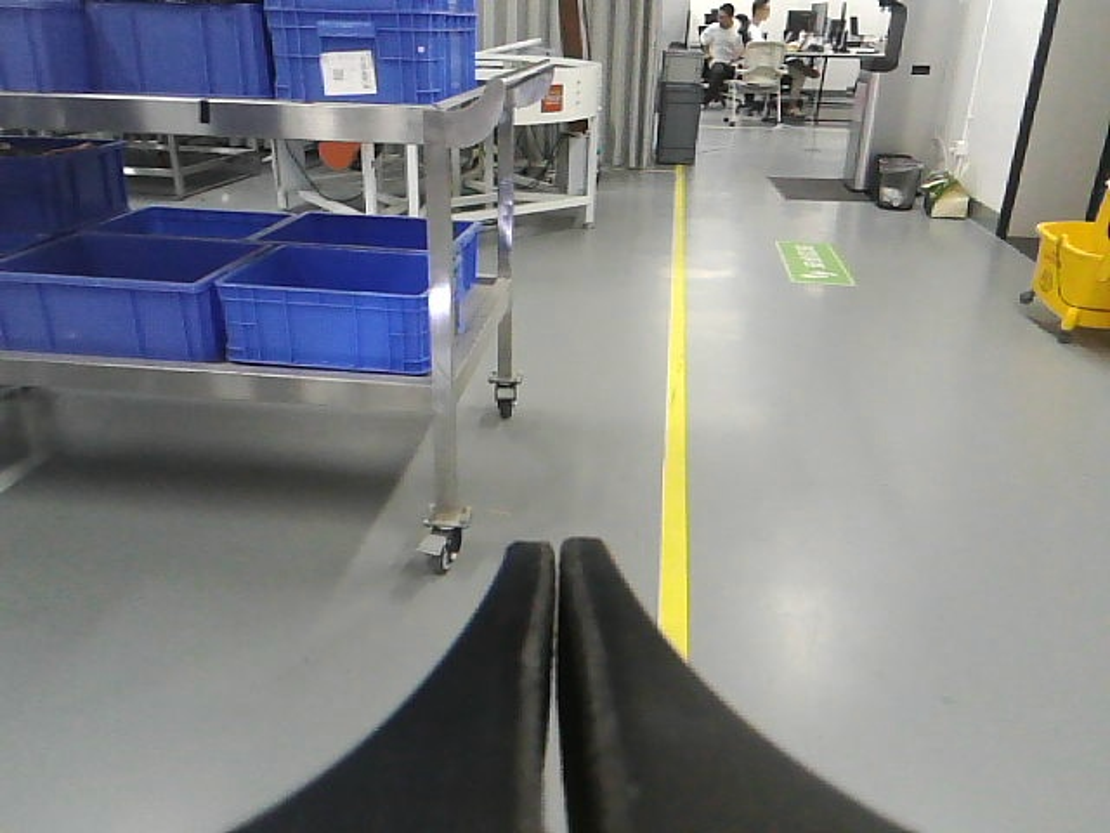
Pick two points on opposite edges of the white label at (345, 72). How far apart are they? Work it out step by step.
Physical span ≈ 9.7 cm
Edges: (323, 72), (375, 72)
Span in the image = 375 − 323 = 52 px
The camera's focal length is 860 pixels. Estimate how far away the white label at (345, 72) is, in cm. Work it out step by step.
Distance from the camera = focal length × physical span / span in the image = 860 × 9.7 / 52 = 160.4 cm
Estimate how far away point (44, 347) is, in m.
1.74
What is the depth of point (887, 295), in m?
3.61
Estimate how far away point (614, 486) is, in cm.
207.5
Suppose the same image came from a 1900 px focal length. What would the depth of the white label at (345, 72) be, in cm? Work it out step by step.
Distance from the camera = focal length × physical span / span in the image = 1900 × 9.7 / 52 = 354.4 cm
